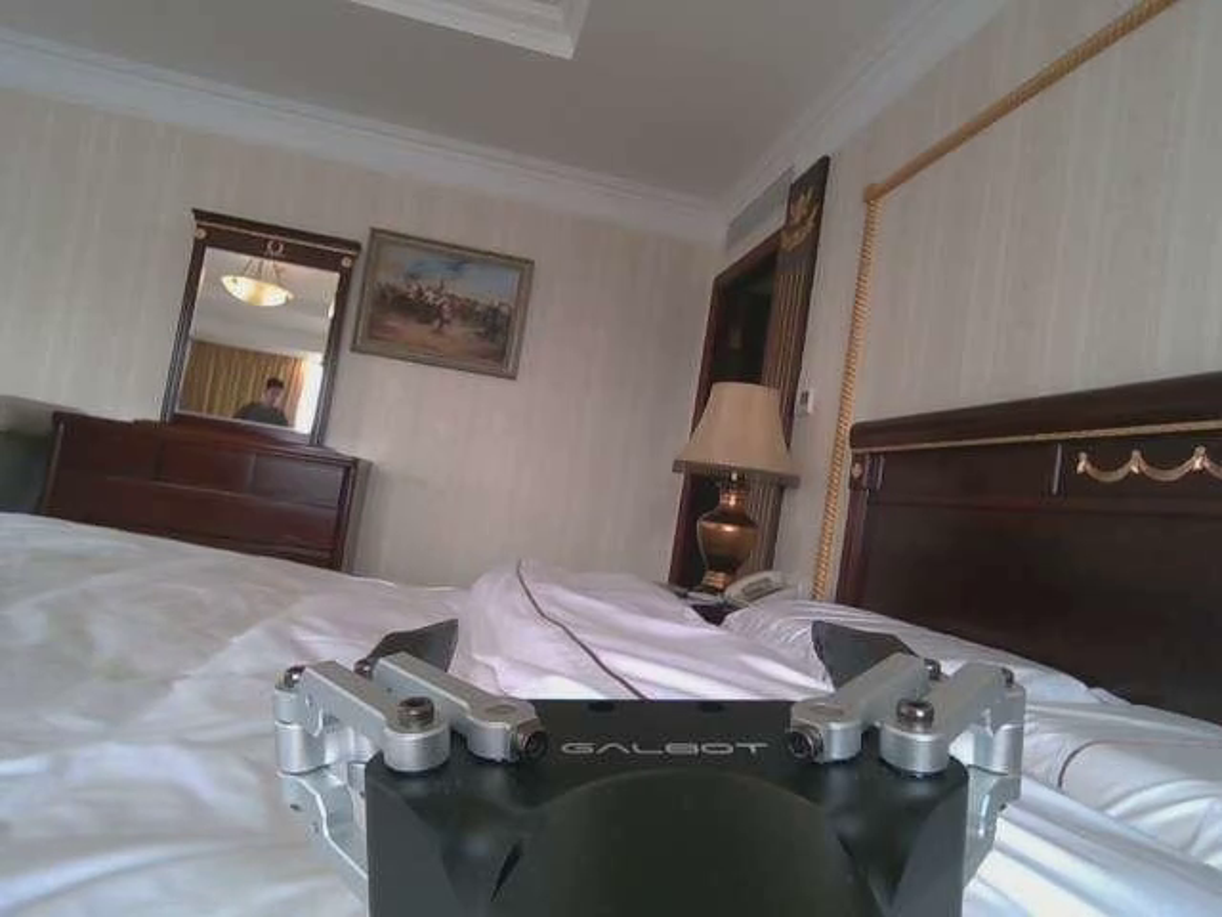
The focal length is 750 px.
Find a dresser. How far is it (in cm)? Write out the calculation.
Position in the image: (243, 491)
Edge pixels: (53, 454), (357, 510)
Span in the image = sqrt((357 - 53)^2 + (510 - 454)^2) = 309 px
True span ≈ 116.3 cm
Distance from the camera = focal length * true span / span in the image = 750 * 116.3 / 309 = 282.3 cm
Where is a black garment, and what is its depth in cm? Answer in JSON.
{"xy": [256, 411], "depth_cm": 345.5}
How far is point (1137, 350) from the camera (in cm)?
135.1
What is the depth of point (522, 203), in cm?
373.7
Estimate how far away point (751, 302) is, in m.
3.494
